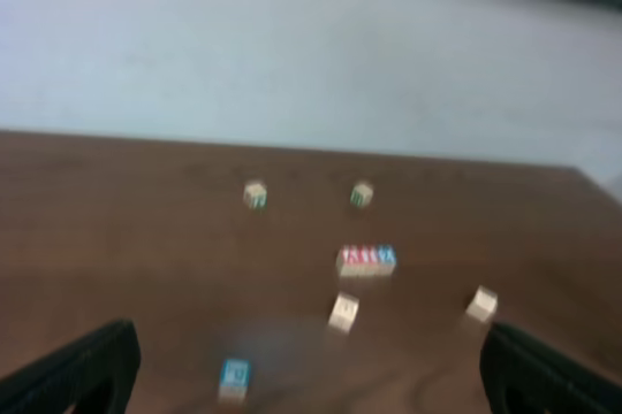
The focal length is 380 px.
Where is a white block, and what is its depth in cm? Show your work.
Pixel: (346, 304)
Opposite edges: (338, 328), (350, 297)
Span in the image = sqrt((350 - 338)^2 + (328 - 297)^2) = 33 px
True span ≈ 4.5 cm
Distance from the camera = focal length * true span / span in the image = 380 * 4.5 / 33 = 51.8 cm
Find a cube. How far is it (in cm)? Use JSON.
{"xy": [362, 196], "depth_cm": 72.3}
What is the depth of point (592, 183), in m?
1.021
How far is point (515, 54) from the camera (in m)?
0.843
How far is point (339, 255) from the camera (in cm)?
59.6
